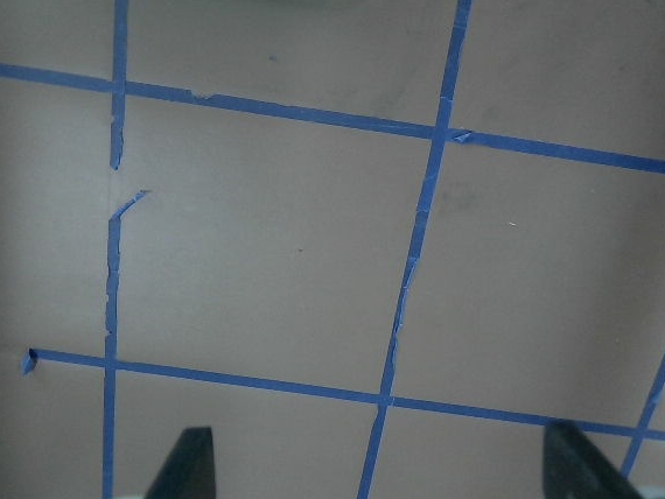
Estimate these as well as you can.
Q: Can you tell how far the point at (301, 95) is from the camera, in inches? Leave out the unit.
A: 15.8
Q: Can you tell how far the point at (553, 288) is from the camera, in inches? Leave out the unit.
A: 17.7
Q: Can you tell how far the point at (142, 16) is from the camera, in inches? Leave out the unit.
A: 15.2
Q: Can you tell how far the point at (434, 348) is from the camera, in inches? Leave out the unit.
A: 18.4
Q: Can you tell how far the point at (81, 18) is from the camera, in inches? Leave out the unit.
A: 15.2
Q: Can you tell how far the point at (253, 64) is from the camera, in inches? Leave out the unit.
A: 15.6
